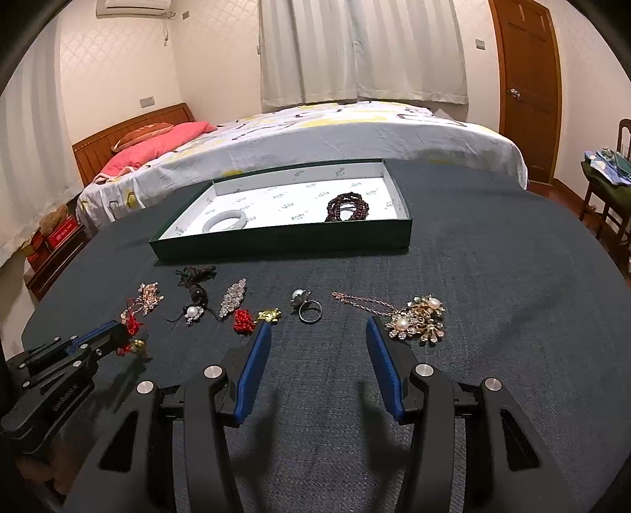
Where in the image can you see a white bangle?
(224, 216)

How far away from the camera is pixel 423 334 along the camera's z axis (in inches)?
6.19

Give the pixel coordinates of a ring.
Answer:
[309,310]

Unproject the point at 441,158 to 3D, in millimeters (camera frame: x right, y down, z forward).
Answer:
(305, -265, 509)

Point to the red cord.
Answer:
(132,323)

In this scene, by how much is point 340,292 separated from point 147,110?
230.7 centimetres

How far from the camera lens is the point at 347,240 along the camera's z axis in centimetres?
23.9

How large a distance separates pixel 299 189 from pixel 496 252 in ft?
1.024

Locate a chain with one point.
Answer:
[415,321]

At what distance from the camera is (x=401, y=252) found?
236 millimetres

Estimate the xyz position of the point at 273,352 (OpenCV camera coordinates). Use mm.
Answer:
(-34, 65, 170)

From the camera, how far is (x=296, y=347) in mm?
171

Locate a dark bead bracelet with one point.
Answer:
(347, 208)

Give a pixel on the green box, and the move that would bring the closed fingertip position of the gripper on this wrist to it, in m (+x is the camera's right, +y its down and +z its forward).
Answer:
(283,240), offset (-0.038, -0.061, 0.117)

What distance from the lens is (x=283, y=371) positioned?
15.6 centimetres

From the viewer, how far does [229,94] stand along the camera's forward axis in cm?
167.8

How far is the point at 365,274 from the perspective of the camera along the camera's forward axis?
0.219 m

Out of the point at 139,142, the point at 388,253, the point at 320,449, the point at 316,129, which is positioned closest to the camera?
the point at 320,449

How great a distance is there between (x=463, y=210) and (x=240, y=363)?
1.065 ft

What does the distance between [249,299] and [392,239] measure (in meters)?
0.150

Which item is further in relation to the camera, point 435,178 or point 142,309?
point 435,178

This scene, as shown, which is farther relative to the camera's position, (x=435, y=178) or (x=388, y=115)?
(x=388, y=115)

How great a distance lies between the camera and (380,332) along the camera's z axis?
0.101m
